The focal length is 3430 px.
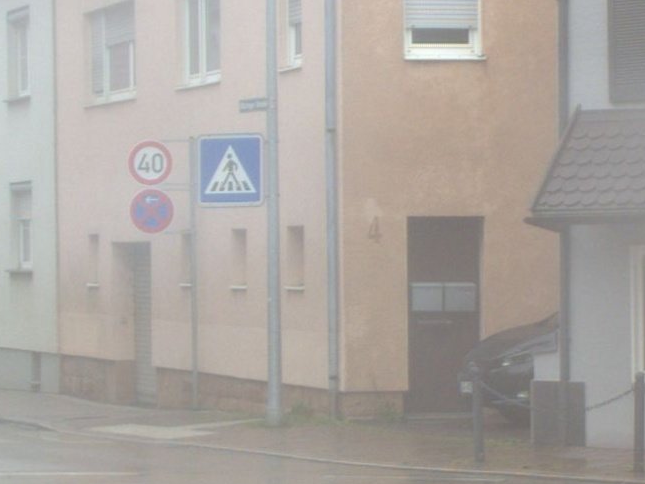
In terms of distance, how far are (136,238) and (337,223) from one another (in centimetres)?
1037

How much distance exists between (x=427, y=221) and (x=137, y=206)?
706 cm

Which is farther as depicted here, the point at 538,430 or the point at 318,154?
the point at 318,154

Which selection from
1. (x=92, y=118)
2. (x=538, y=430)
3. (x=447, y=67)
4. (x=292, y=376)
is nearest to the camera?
(x=538, y=430)

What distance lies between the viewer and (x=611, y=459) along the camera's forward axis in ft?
102

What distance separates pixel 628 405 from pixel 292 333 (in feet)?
35.0

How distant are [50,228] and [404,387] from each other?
18386mm

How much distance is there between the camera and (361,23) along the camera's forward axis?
3848 cm

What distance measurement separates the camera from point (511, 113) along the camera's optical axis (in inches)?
1527

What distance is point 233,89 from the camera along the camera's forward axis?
44302mm

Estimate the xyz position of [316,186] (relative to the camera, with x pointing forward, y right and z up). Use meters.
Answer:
(40.56, -0.07, 0.65)

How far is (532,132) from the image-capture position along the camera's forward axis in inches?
1529

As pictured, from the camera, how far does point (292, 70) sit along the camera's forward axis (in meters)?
41.7

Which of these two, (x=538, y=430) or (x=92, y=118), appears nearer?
(x=538, y=430)

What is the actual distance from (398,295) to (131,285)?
1206 centimetres

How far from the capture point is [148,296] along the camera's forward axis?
49473 millimetres

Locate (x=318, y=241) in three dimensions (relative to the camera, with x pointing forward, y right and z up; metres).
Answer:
(40.66, -0.04, 0.01)

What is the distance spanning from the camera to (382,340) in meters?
44.0

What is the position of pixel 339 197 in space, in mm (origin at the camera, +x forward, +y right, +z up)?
(39695, 195, 510)

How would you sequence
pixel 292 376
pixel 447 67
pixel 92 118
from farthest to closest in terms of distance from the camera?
pixel 92 118 → pixel 292 376 → pixel 447 67

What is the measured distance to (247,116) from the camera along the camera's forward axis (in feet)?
144

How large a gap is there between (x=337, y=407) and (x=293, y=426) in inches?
174
